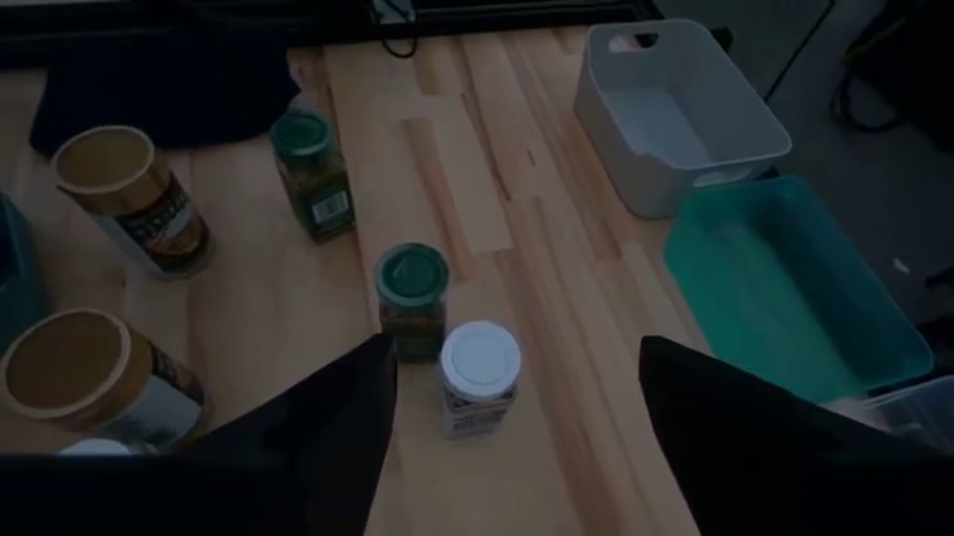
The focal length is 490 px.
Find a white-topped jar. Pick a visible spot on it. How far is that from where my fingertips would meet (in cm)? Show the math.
Where the fingertips would meet: at (526, 353), depth ≈ 10.9 cm
White-topped jar: at (482, 349), depth ≈ 27.4 cm
Ahead = object depth − fingertip depth = 27.4 − 10.9 = 16.5 cm
Right of the fingertips ≈ -0.9 cm
Down from the fingertips ≈ 2.6 cm
Straight-line distance = √(ahead² + right² + down²) = √(16.5² + (-0.9)² + 2.6²) = 16.7 cm
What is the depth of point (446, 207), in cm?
45.6
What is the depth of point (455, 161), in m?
0.49
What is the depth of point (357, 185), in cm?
45.8
